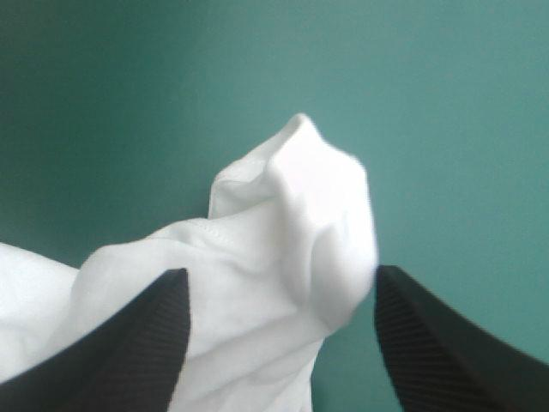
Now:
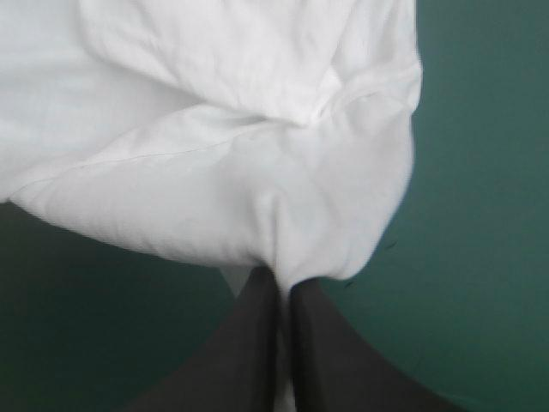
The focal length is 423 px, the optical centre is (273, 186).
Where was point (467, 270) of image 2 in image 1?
out of view
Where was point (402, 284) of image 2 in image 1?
out of view
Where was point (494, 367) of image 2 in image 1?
out of view
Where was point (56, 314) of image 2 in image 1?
out of view
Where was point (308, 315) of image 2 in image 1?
on the gripper
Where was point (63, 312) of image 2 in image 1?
out of view
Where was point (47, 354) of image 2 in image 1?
out of view
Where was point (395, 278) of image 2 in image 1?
out of view
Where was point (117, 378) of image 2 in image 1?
out of view
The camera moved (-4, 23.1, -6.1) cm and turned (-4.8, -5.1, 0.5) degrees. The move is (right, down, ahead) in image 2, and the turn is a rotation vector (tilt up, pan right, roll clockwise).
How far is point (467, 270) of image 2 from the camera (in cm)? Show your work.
Match in image 1: out of view, so can't triangulate
Estimated depth ~ 25.2 cm
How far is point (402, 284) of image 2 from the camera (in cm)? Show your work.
Match in image 1: out of view, so can't triangulate
Estimated depth ~ 25.3 cm
